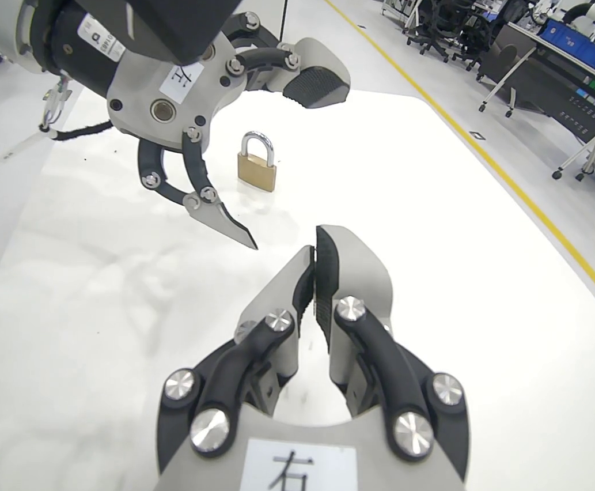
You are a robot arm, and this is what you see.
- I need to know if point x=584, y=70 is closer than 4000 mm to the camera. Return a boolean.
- true
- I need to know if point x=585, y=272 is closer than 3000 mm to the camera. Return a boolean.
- true
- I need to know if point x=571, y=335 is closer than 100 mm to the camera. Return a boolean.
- false
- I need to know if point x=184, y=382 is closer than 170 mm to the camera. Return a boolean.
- true
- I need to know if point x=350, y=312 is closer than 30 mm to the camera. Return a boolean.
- false
